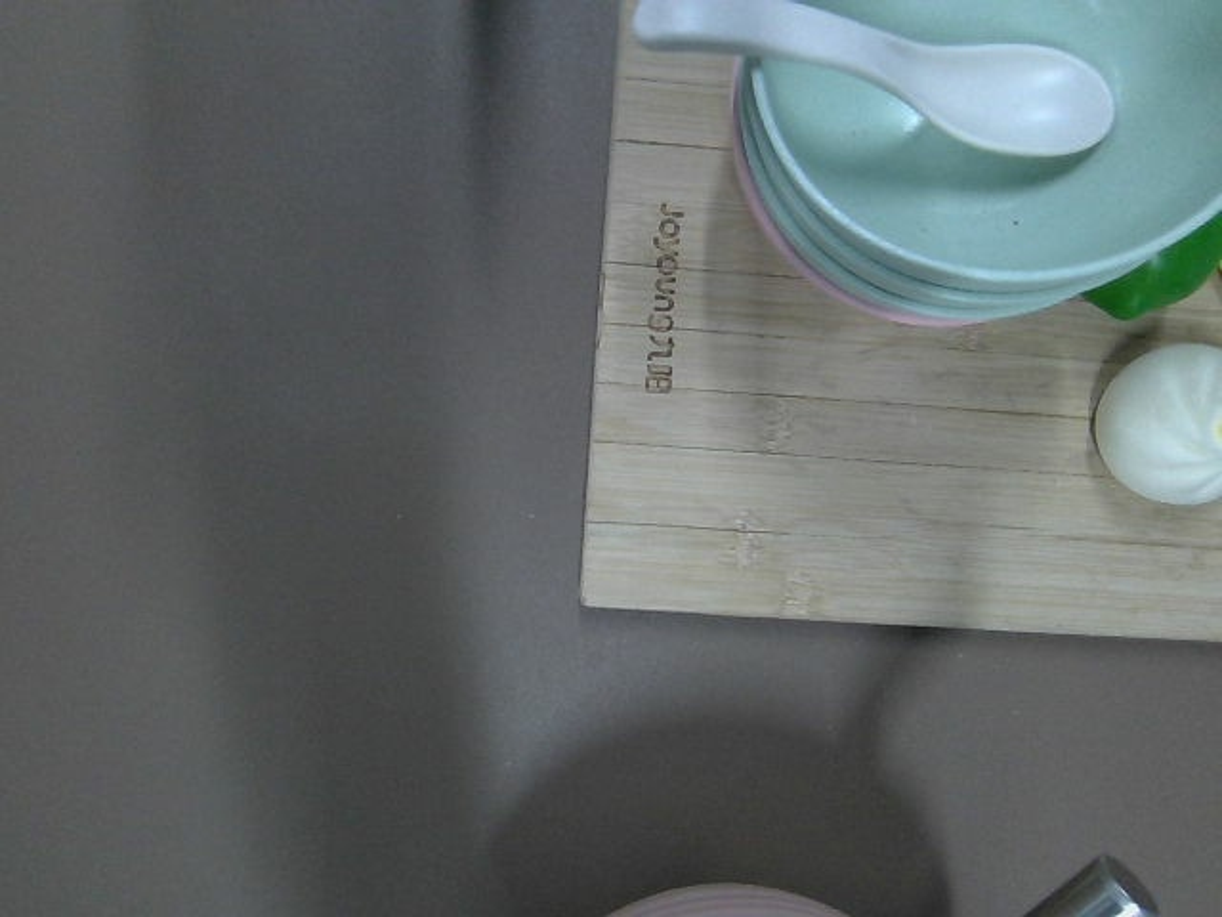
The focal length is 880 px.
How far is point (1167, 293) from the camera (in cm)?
30.1
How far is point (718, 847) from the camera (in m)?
0.365
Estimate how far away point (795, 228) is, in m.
0.254
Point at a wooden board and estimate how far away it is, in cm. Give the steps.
Position in the image: (833, 463)
Edge pixels: (600, 315), (1145, 350)
Span in pixels = sqrt((1145 - 600)^2 + (350 - 315)^2) = 546 px
Real span ≈ 21.2 cm
Distance = focal length * real span / span in pixels = 880 * 21.2 / 546 = 34.2 cm
